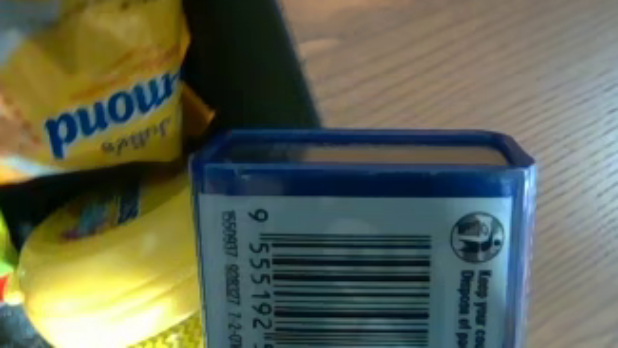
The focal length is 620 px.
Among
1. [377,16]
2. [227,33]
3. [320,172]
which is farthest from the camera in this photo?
[377,16]

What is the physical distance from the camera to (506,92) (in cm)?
23.1

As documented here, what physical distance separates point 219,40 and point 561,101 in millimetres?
172

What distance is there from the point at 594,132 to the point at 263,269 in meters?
0.229

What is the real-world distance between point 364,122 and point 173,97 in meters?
0.088

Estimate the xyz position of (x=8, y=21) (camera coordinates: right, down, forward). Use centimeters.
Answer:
(-5.3, -2.7, 11.4)

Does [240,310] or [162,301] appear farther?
[162,301]

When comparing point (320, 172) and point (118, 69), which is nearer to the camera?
point (320, 172)

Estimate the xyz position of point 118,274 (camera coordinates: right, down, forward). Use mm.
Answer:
(-37, 20, 126)

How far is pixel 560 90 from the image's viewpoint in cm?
24.4

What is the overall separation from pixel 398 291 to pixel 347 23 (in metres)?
0.141

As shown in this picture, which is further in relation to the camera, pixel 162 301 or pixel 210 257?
pixel 162 301

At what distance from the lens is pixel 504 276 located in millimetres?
67

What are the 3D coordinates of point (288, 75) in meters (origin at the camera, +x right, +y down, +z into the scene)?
(-0.003, -0.017, 0.108)

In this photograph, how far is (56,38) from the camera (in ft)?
0.383

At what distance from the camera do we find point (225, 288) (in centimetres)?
7.1

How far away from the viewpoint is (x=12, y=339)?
0.154 m

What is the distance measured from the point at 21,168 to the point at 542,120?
191 mm

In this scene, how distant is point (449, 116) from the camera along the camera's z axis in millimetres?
221

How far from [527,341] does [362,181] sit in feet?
0.748

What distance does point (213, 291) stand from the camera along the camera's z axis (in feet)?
0.234

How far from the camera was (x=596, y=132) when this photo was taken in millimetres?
258

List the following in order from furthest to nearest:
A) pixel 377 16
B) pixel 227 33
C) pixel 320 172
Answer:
pixel 377 16, pixel 227 33, pixel 320 172
